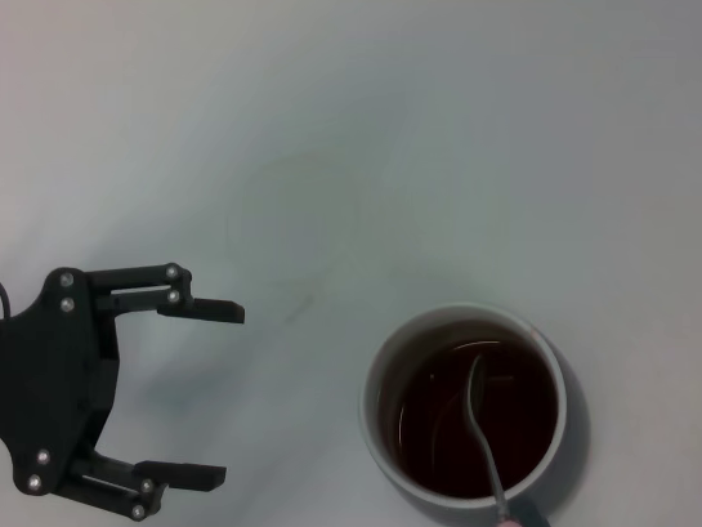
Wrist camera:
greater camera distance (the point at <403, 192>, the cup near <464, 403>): point at <403, 192>
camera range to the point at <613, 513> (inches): 13.5
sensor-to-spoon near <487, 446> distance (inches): 14.2
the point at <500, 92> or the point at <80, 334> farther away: point at <500, 92>
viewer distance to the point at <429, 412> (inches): 14.8
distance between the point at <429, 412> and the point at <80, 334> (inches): 6.6
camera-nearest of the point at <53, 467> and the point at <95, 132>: point at <53, 467>
